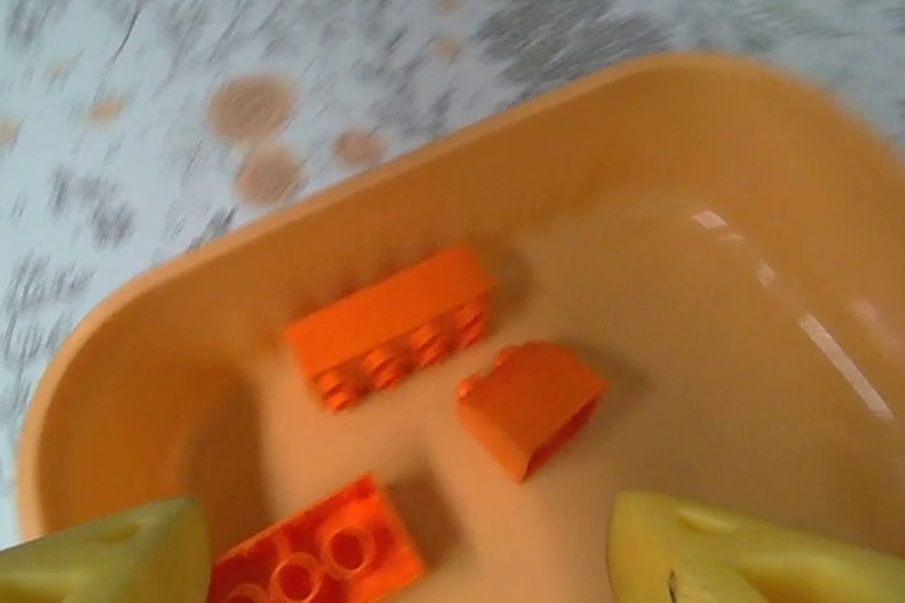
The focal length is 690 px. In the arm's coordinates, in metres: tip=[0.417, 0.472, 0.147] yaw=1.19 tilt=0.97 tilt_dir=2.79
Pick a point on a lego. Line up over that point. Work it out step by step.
Lego: at (534, 398)
Going straight down, the gripper lands at: (426, 598)
Error right in the picture ≈ 0.033 m
Error up in the picture ≈ 0.050 m
Picture right, in the arm's axes = (cos(yaw), sin(yaw)) = (cos(1.19), sin(1.19)) = (0.372, 0.928)
Picture up, in the arm's axes = (-sin(yaw), cos(yaw)) = (-0.928, 0.372)
Move = error right × picture right + error up × picture up = 0.033 × (0.372, 0.928) + 0.050 × (-0.928, 0.372) = (-0.034, 0.049) m
Goal = tip + move = (0.417, 0.472) + (-0.034, 0.049) = (0.383, 0.521) m
Distance to move = √((-0.034)² + 0.049²) = 0.060 m
Lined up before the move (within 0.02 m)? 0.060 ≥ 0.02, so no
